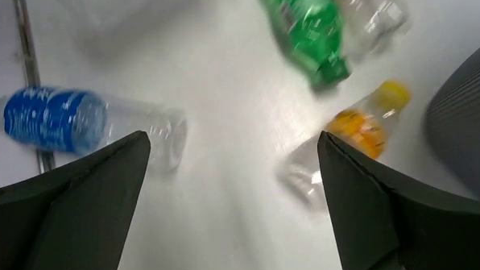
If motion from the green bottle located at <300, 5>'s position to the yellow cap located at <394, 95>'s position continued one more equal step, would it end up to the right or left of the yellow cap located at <394, 95>?
right
To nest the yellow cap located at <394, 95> onto the green bottle located at <300, 5>, which horizontal direction must the yellow cap located at <394, 95> move as the camera sees it: right or left?
left
If the yellow-label bottle located at <365, 124> were pushed to the right in the image, would it end up nearer the photo's centre?
no
Which side of the image centre is crowded by the yellow-label bottle located at <365, 124>, left or right?
right
